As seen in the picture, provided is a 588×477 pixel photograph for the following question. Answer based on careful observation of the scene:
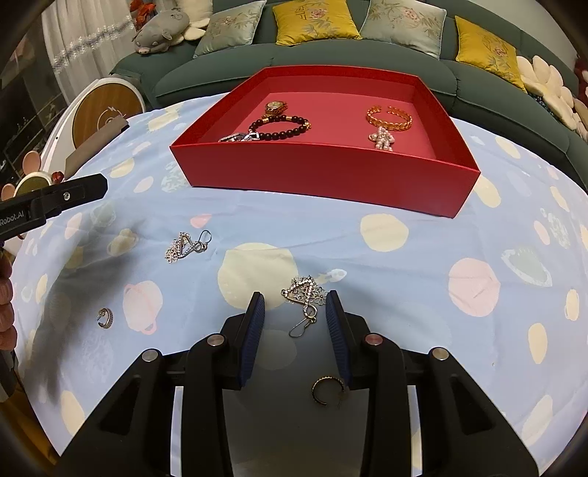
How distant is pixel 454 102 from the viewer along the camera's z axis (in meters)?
0.56

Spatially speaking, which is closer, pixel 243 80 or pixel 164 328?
pixel 164 328

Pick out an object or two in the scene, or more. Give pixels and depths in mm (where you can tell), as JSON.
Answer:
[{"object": "shallow red cardboard tray", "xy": [323, 173], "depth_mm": 151}, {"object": "silver triangular rhinestone drop earring", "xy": [304, 299], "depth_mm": 128}, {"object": "small silver ring-shaped hoop", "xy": [106, 317]}, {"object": "small dark open hoop earring", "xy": [327, 390]}]

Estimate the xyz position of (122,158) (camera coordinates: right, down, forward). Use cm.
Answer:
(-28.6, -13.2, 27.8)

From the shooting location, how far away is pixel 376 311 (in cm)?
11.9

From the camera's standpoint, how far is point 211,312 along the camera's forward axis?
12.9 centimetres

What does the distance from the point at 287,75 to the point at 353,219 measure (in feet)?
0.92

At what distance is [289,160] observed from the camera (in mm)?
149

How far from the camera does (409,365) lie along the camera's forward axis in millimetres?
61

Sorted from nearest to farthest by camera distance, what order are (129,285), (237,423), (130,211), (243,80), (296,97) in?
(237,423) → (129,285) → (130,211) → (296,97) → (243,80)

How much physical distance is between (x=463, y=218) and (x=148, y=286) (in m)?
0.25

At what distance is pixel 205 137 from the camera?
203mm

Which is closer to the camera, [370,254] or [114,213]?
[370,254]

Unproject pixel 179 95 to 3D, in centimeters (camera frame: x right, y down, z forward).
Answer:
(-57.0, -70.8, 85.2)

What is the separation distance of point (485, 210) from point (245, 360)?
216mm

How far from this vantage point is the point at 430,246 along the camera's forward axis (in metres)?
0.14

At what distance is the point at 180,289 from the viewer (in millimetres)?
139

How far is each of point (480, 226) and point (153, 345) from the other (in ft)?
0.86
